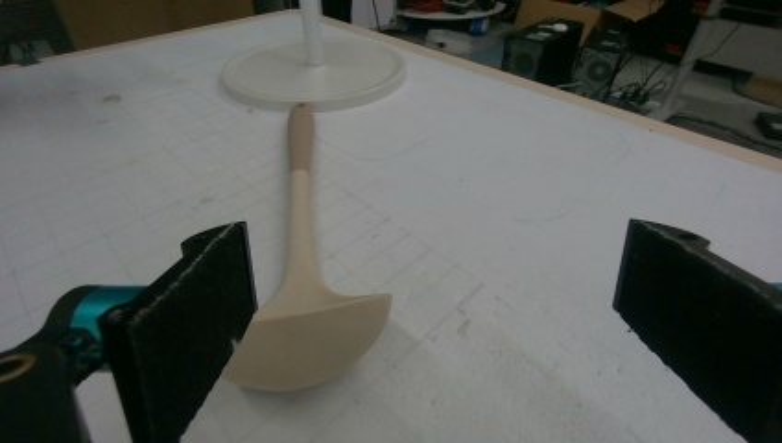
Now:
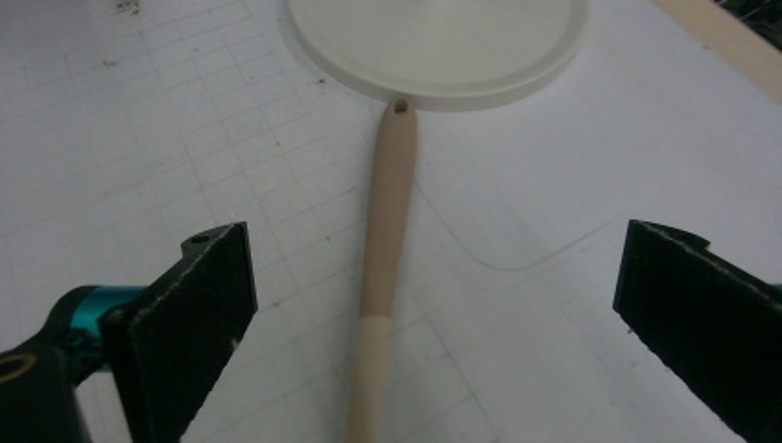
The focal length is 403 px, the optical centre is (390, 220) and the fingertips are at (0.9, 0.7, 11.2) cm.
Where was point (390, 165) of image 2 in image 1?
[298, 122]
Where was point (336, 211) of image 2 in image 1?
[269, 155]
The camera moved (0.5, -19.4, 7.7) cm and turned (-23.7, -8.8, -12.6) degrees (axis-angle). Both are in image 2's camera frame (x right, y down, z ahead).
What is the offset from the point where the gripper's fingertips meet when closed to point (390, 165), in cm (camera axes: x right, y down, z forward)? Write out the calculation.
Match in image 1: (298, 122)
Lens distortion: small
With the camera's turn undone = (298, 122) rotated by (23.7, 8.8, 12.6) degrees = (398, -98)
Shift in y = -98 - 165 = -263 px
Pixels from centre = -98 - 220 = -318 px
Depth = (focal length · move down - pixels from centre · move ahead) / shift = (403 · (-19.4) - (-318) · 7.7) / (-263) = (-7818.2 - (-2448.6)) / (-263) = -5369.6 / (-263) = 20.4 cm
Right of the camera = (x - centre x) · depth / focal length = (390 - 390) · 20.4 / 403 = 0.0 cm
Down from the camera = (y - centre y) · depth / focal length = (165 - 220) · 20.4 / 403 = -2.8 cm
From the fingertips = (right, down, depth) - fingertips = (0.0, -2.8, 20.4) - (0.9, 0.7, 11.2) = (-0.9, -3.5, 9.2) cm
Would closing now pinch that exact spot? no
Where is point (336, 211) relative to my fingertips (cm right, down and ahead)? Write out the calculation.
Match in image 1: (269, 155)
Lens distortion: small
With the camera's turn undone = (269, 155) rotated by (23.7, 8.8, 12.6) degrees = (358, -57)
Shift in y = -57 - 211 = -268 px
Pixels from centre = -57 - 220 = -277 px
Depth = (focal length · move down - pixels from centre · move ahead) / shift = (403 · (-19.4) - (-277) · 7.7) / (-268) = (-7818.2 - (-2132.9)) / (-268) = -5685.3 / (-268) = 21.2 cm
Right of the camera = (x - centre x) · depth / focal length = (336 - 390) · 21.2 / 403 = -2.8 cm
Down from the camera = (y - centre y) · depth / focal length = (211 - 220) · 21.2 / 403 = -0.5 cm
From the fingertips = (right, down, depth) - fingertips = (-2.8, -0.5, 21.2) - (0.9, 0.7, 11.2) = (-3.7, -1.2, 10.0) cm
Would closing now pinch that exact spot? no
